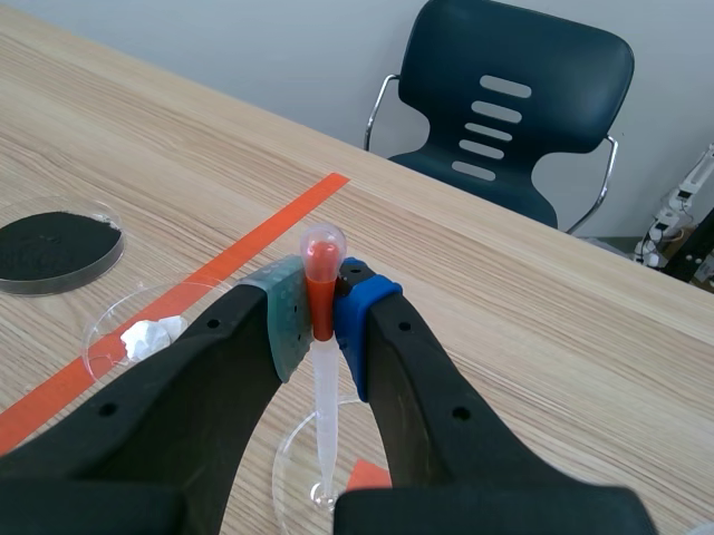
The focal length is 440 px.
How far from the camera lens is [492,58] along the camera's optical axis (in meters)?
0.889

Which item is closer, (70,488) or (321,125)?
(70,488)

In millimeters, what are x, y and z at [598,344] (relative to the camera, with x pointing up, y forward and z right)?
(-57, 312, 169)

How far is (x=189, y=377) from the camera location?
0.231ft

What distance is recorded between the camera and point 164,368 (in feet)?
0.227

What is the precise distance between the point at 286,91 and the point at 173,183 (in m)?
0.826

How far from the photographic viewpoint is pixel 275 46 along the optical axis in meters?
1.025

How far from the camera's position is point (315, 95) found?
1115 millimetres

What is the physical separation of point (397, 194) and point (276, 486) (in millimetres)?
280

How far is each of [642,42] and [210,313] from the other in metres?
1.402

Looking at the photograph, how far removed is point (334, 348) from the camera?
121mm

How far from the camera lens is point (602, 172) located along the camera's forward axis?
138.0cm

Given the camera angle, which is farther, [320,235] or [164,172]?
[164,172]

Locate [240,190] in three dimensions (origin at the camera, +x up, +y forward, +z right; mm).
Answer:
(65, 377, -107)

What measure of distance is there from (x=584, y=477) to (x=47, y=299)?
0.327m

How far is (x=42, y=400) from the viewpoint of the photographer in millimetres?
217

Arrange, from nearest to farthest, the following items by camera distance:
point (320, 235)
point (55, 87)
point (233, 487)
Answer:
1. point (320, 235)
2. point (233, 487)
3. point (55, 87)

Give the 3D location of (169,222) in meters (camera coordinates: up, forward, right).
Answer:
(0.033, 0.331, -0.148)

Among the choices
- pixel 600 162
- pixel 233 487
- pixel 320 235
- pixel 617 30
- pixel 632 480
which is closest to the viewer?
pixel 320 235

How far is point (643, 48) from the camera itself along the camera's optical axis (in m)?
1.124

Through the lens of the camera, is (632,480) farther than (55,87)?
No

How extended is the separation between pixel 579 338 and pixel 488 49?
76.0 centimetres

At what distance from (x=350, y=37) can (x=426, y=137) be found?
319 millimetres
